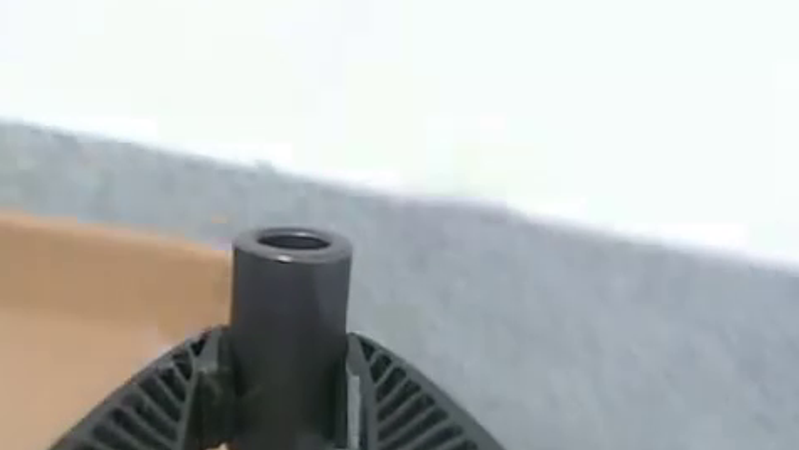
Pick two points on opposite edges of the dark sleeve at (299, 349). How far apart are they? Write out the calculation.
True size ~ 1.8 cm
Endpoints: (230, 349), (348, 350)
Size in the image = sqrt((348 - 230)**2 + (350 - 349)**2) = 118 px
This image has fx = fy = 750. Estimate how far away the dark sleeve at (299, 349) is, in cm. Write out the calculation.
Distance from the camera = focal length * true size / size in the image = 750 * 1.8 / 118 = 11.4 cm
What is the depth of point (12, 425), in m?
0.258
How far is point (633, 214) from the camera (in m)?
0.434
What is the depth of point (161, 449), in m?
0.094
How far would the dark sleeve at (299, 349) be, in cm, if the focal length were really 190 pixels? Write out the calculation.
Distance from the camera = focal length * true size / size in the image = 190 * 1.8 / 118 = 2.9 cm
